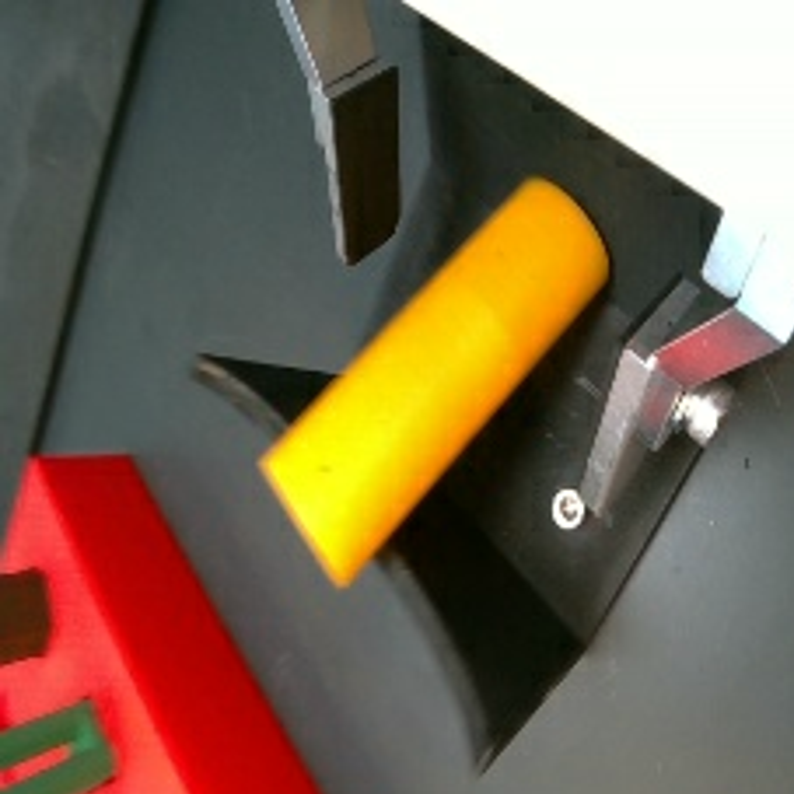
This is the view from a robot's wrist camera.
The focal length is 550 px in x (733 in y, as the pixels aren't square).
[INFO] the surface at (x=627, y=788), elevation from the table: 0.0 inches
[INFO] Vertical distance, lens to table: 7.0 inches
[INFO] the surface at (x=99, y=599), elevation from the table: 1.9 inches
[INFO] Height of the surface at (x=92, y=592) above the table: 1.9 inches
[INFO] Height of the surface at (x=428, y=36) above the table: 1.3 inches
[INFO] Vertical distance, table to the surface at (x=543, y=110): 1.4 inches
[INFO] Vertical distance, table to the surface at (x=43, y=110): 1.2 inches
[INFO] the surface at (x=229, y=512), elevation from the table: 0.0 inches
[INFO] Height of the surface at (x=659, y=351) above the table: 2.5 inches
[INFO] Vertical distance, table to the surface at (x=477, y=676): 2.5 inches
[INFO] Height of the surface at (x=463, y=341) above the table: 2.1 inches
